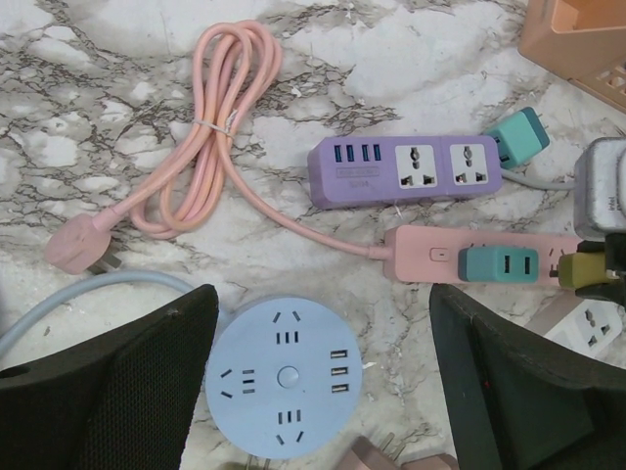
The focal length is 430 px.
Please tell me how long the small teal square plug at (488, 263) is. -> 56 millimeters
Which lies at the greater depth: the white power strip or the small teal square plug at (488, 263)? -> The white power strip
Quick check: how far is the small teal square plug at (488, 263) from the white power strip at (577, 322)? -> 136 millimeters
What would you say the width of the small teal square plug at (488, 263) is? -> 25 millimeters
